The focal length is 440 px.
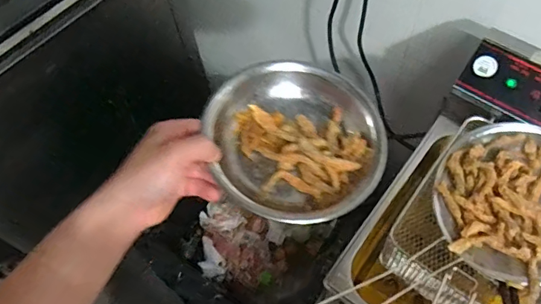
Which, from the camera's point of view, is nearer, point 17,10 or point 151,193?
point 151,193

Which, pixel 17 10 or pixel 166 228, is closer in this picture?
pixel 17 10

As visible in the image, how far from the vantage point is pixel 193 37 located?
1.15 meters

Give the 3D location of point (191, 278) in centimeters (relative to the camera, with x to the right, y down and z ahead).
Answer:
(-15.7, 25.3, 90.0)

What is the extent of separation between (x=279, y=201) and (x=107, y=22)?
670mm

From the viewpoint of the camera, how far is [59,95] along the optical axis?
3.014 feet

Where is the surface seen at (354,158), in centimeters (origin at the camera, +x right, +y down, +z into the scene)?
(8.5, 0.6, 44.3)

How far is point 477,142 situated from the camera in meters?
0.53

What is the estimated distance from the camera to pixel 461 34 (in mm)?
710

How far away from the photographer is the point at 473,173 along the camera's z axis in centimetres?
51.4

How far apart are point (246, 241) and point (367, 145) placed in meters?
0.64

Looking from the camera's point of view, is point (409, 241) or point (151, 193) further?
point (409, 241)

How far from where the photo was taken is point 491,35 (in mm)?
624

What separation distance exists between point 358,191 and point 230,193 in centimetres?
11.8

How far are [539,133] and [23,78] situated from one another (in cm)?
84.5

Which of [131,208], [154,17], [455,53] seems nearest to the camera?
[131,208]

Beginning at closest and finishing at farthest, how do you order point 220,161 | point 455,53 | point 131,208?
point 131,208
point 220,161
point 455,53

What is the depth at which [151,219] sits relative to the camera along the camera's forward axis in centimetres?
38.7

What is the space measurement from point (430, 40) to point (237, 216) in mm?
568

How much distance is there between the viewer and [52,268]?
1.146 ft

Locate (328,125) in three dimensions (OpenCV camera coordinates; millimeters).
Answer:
(61, -28, 462)

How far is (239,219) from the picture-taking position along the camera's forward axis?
3.398 ft

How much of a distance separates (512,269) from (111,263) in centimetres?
41.0
